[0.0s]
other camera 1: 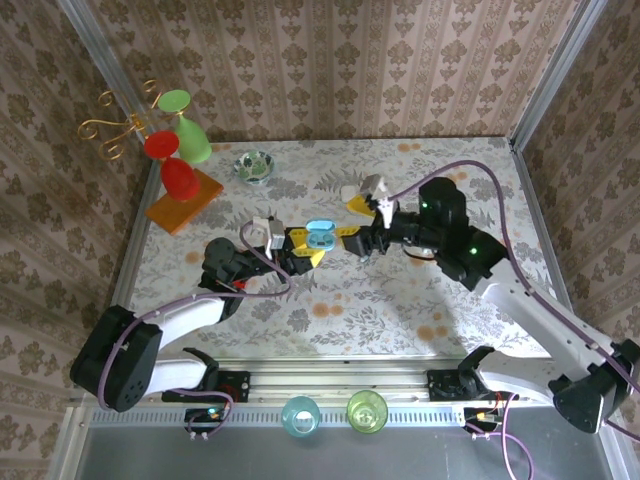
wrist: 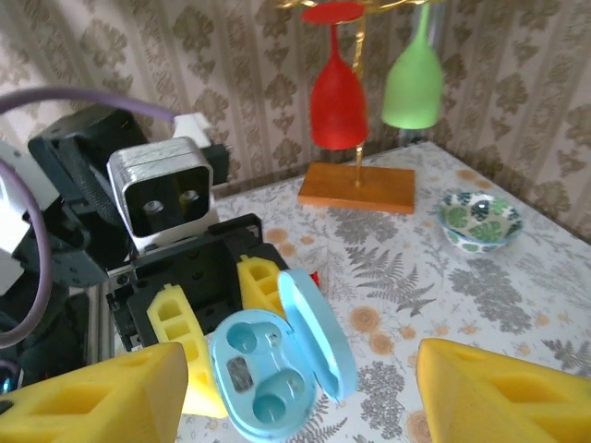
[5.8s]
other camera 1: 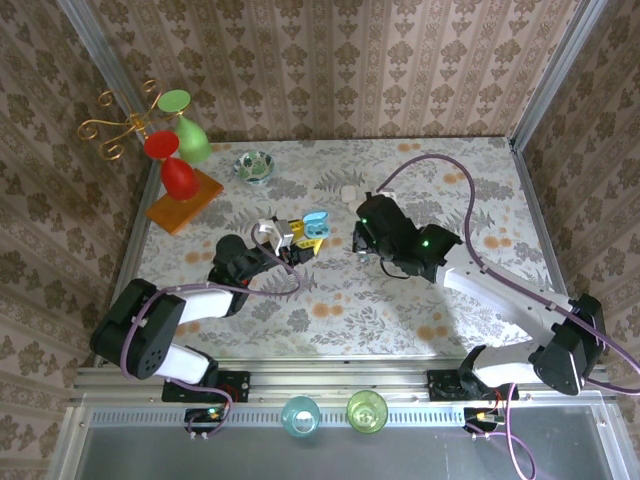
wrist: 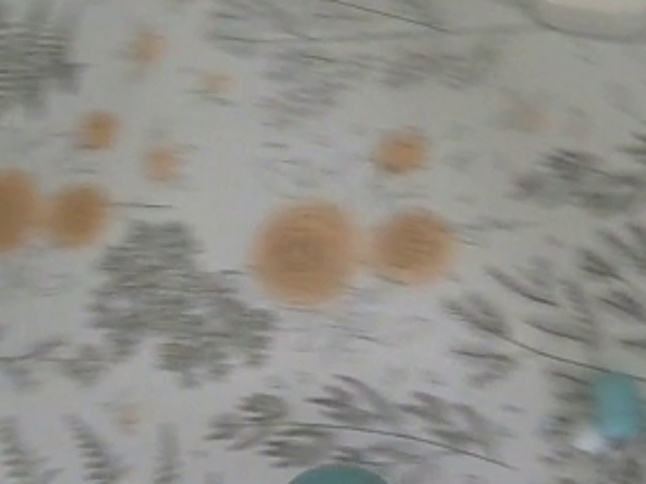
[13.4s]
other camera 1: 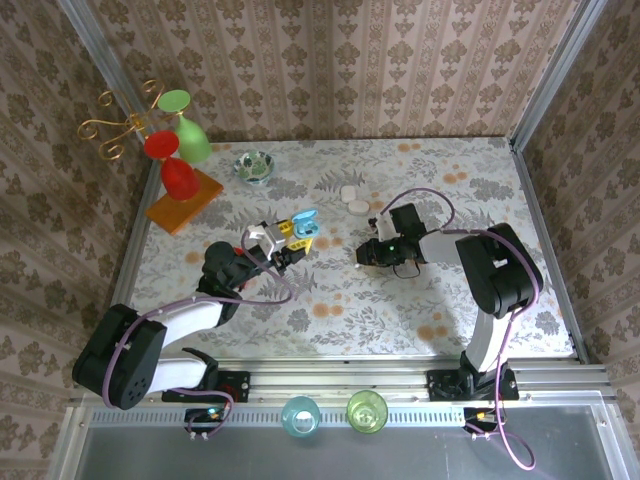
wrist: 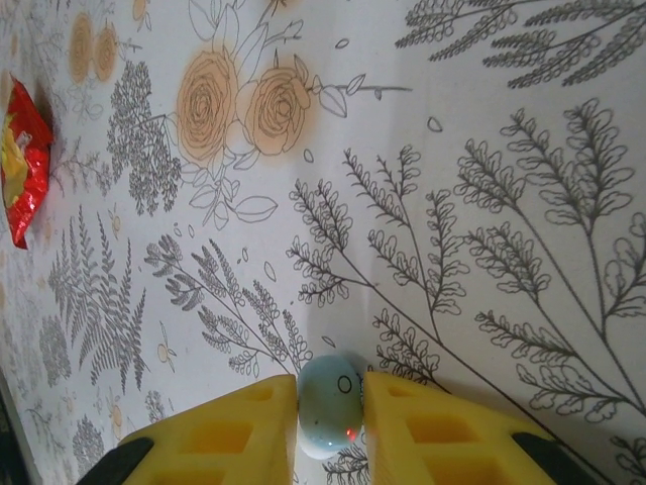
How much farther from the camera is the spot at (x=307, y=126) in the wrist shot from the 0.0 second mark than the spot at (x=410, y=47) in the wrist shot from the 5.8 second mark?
440 mm
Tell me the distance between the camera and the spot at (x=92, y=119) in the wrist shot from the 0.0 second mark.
about 227 mm
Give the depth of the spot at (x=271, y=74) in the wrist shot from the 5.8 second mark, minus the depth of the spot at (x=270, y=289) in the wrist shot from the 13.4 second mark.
243 mm
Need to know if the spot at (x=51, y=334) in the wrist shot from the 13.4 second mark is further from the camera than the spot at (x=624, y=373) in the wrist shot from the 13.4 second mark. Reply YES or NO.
YES
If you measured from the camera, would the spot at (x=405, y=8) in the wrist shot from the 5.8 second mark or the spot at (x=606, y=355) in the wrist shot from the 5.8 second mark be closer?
the spot at (x=606, y=355) in the wrist shot from the 5.8 second mark
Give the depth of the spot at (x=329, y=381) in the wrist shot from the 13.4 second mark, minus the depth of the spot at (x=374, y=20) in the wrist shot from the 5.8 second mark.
-263 mm
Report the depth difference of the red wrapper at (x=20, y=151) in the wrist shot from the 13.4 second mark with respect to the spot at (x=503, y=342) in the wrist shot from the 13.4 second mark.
about 194 mm
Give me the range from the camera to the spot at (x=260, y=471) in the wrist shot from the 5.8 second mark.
about 318 mm
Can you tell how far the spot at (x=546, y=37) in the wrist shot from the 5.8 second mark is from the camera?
about 332 mm
